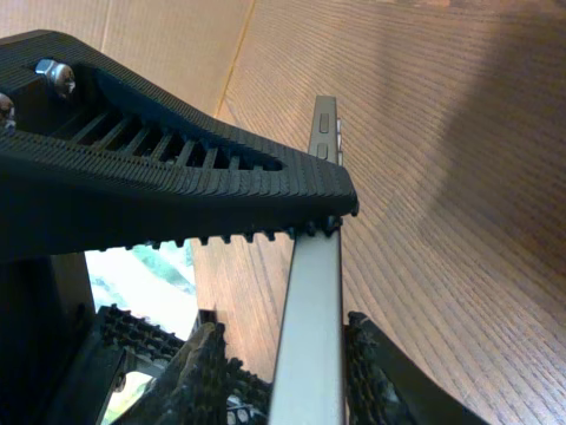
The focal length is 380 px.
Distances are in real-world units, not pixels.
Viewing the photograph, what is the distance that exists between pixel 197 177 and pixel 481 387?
0.152 m

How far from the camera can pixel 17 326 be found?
9.5 cm

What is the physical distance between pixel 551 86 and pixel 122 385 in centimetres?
19.4

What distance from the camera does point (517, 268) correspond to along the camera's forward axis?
15.2cm

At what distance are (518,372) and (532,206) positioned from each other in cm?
6.3

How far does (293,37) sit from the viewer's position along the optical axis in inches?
17.29

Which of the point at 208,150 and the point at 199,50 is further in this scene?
the point at 199,50

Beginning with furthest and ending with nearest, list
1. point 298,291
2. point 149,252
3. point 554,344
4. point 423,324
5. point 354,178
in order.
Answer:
point 149,252 > point 354,178 > point 423,324 > point 554,344 > point 298,291

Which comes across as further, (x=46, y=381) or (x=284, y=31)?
(x=284, y=31)

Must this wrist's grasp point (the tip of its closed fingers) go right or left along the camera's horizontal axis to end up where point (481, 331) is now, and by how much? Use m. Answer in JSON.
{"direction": "right", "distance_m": 0.085}

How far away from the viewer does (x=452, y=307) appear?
17.4cm

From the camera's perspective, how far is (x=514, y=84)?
168 millimetres

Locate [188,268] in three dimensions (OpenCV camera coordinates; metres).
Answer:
(-0.233, 0.137, 0.929)

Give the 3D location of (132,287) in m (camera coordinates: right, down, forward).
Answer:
(-0.366, 0.182, 0.916)

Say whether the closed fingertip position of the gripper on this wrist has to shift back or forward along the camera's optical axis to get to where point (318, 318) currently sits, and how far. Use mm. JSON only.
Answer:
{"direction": "back", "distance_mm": 26}

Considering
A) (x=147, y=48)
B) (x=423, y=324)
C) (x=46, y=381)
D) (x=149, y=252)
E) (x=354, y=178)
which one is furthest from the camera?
(x=149, y=252)

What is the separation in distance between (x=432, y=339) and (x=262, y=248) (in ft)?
0.760

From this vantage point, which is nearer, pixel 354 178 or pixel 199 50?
pixel 354 178

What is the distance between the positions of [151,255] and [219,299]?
0.455 meters

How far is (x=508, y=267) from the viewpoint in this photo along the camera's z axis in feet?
0.507

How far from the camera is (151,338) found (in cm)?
13.5

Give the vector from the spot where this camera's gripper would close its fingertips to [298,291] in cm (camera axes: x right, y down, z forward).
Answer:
(0.6, -2.0, -2.3)

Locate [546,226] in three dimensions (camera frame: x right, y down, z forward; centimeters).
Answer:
(9.8, 0.5, 14.5)

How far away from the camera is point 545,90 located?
0.155 meters

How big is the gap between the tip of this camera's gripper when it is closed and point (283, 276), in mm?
242

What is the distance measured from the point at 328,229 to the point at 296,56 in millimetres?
383

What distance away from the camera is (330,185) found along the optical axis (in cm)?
7.1
